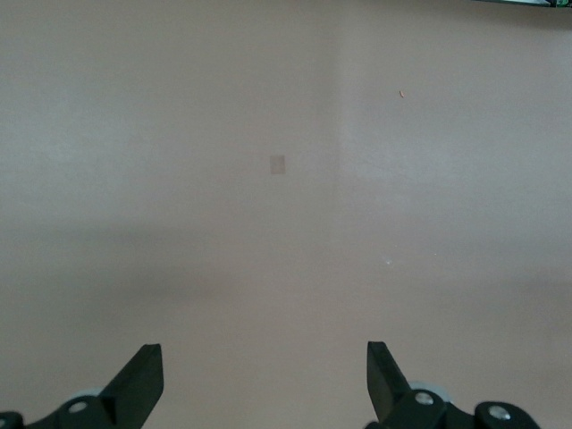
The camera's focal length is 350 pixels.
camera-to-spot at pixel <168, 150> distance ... 546 mm
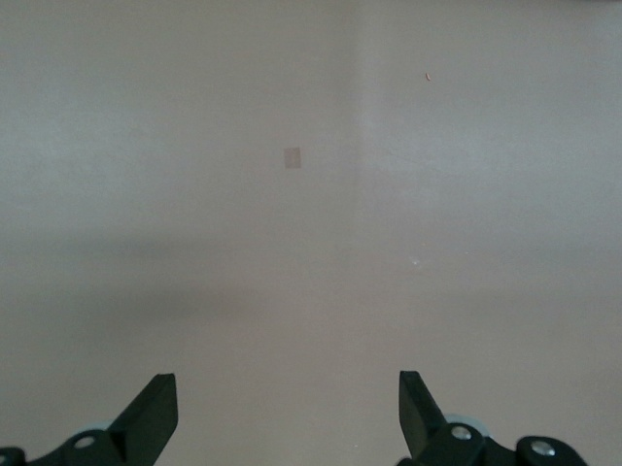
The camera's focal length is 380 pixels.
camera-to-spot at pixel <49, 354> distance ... 569 mm
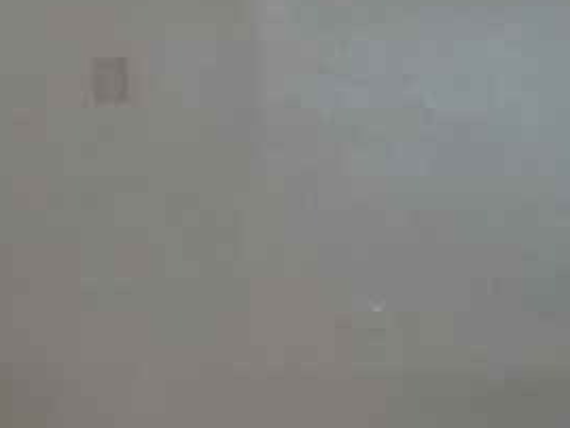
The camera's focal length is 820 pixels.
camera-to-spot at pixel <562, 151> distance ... 618 mm
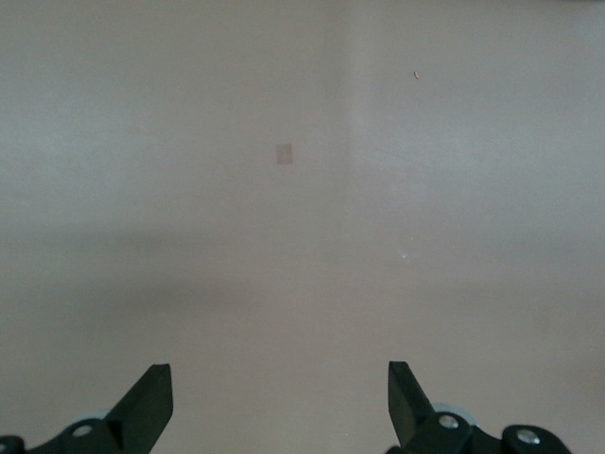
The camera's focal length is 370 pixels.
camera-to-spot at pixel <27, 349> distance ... 568 mm
